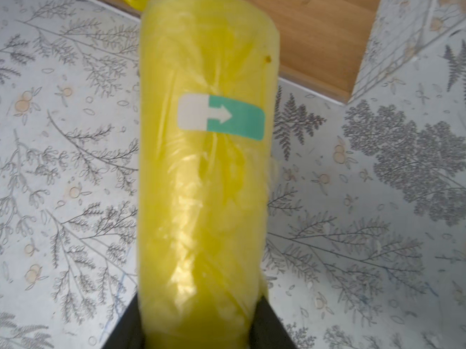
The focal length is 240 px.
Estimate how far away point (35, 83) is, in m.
0.225
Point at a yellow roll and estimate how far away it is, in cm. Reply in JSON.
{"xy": [209, 40], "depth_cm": 7.0}
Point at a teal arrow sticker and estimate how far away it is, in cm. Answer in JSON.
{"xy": [212, 113], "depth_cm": 6.8}
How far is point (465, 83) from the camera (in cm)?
23.3
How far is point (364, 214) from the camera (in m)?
0.207
